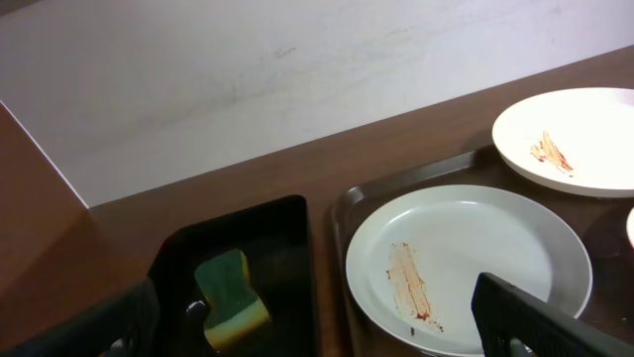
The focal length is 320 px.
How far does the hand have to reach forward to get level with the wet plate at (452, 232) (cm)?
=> roughly 19.3 centimetres
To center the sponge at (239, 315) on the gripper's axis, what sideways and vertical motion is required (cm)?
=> 7.1 centimetres to the left, then 16.8 centimetres down
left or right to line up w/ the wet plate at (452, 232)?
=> right
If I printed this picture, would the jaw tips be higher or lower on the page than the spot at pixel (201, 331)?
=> higher
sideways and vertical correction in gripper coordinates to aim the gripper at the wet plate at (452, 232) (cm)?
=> 13.4 centimetres to the right, then 11.6 centimetres down
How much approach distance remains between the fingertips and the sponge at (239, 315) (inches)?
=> roughly 5.4 inches
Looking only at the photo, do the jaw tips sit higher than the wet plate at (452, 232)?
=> no
